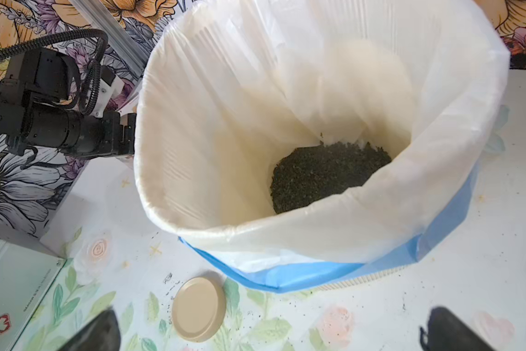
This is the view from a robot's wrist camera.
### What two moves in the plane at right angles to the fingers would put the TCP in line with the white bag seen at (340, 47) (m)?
right by 0.074 meters, up by 0.024 meters

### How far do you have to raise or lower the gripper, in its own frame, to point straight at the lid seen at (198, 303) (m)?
down by 0.311 meters

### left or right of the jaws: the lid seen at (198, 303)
left

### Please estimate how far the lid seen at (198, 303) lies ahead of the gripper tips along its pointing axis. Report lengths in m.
around 0.247 meters

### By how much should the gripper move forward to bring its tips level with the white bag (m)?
around 0.298 meters

